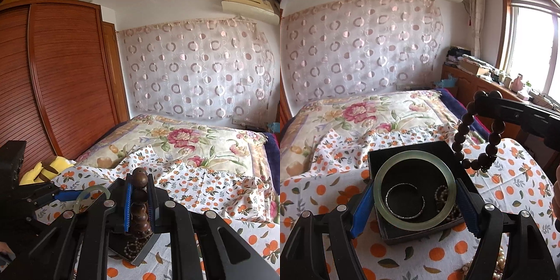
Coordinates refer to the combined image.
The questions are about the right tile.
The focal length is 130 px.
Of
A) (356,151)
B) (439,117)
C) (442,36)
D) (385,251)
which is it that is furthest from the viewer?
(442,36)

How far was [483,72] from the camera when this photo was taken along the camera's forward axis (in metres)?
1.398

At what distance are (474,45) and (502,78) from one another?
666 millimetres

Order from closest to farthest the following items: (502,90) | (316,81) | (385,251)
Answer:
1. (385,251)
2. (502,90)
3. (316,81)

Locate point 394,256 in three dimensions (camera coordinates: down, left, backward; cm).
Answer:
(15.1, 3.2, -12.1)

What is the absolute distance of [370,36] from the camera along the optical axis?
1269 mm

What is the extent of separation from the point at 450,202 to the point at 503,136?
1444mm

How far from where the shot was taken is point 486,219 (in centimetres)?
6.2

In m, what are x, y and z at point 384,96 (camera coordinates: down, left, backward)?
(-0.390, 0.316, -1.123)

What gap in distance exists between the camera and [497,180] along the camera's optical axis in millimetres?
233

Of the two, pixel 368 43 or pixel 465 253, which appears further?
pixel 368 43

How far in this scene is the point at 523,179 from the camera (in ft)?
0.774

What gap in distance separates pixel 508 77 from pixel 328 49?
2276mm

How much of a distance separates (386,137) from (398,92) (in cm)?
65.5

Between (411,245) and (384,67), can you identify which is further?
(384,67)

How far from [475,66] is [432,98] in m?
0.803

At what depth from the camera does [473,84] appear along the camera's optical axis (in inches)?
58.47

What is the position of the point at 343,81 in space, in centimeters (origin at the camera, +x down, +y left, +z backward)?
(-82.8, 104.8, -150.5)

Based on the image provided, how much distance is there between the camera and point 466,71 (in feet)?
5.084

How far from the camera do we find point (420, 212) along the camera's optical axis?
16.7cm

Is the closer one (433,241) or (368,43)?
(433,241)

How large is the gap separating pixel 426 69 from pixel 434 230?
2100 mm

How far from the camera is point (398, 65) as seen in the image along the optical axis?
5.543 feet
